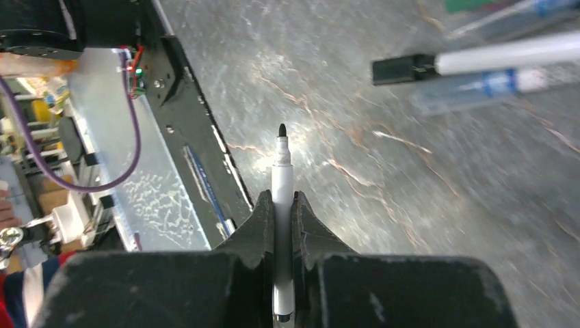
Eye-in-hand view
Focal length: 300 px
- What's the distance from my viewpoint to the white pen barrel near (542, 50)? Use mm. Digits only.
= 104
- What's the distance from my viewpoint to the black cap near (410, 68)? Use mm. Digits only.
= 138
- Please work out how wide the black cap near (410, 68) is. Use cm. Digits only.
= 1.2
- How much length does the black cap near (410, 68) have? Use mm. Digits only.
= 29
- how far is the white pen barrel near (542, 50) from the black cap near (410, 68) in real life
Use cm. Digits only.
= 4.8
